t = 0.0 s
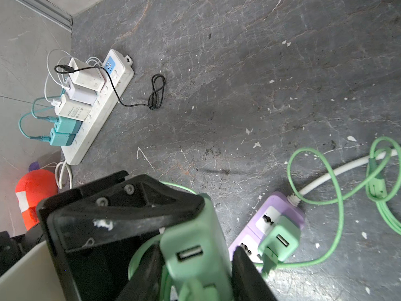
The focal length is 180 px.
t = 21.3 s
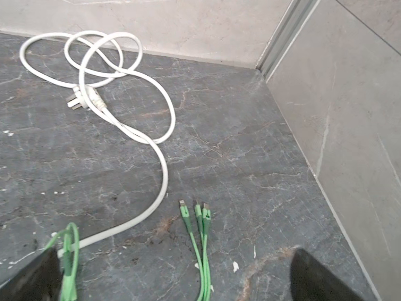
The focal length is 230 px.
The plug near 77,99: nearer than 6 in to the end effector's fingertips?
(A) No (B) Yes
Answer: (A)
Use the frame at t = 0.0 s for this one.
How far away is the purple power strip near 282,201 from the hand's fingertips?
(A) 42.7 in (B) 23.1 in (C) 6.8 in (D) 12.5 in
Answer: (C)
